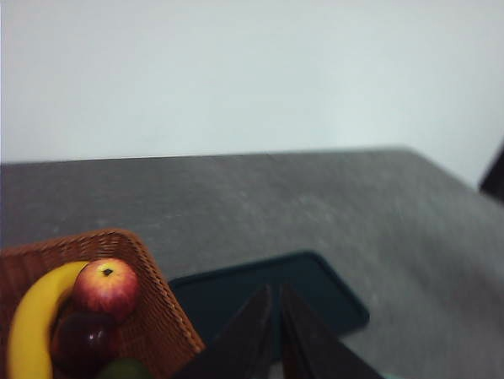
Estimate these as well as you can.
Suppose the planner flips the frame vertically. Which side, right or left, holds the wicker basket at pixel (160,337)?

left

From the camera's view, which way, right or left, would the gripper need to slide to meet the yellow banana?

left

To lose sight of the wicker basket at pixel (160,337) as quickly as possible by panning, which way should the camera go, left or right?

right

From the camera's view, if the gripper moved a little rightward, would the space between it and the yellow banana get smaller or larger?

larger

